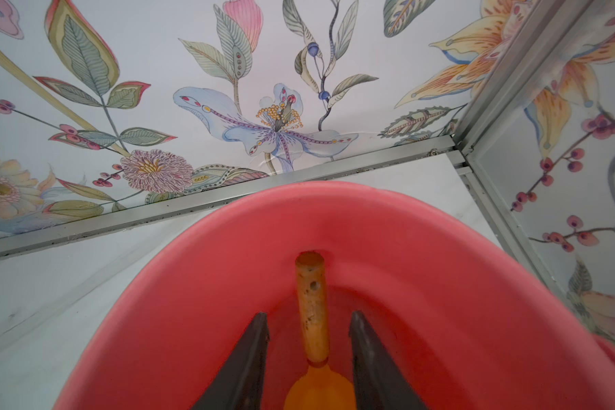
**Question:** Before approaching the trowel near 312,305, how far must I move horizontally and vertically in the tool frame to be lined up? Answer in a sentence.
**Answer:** The sideways and vertical offset from the gripper's axis to the trowel near 312,305 is 0.003 metres to the right and 0.052 metres down.

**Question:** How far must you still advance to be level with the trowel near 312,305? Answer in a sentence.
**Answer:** The approach-axis offset between the TCP and the trowel near 312,305 is 0.053 metres.

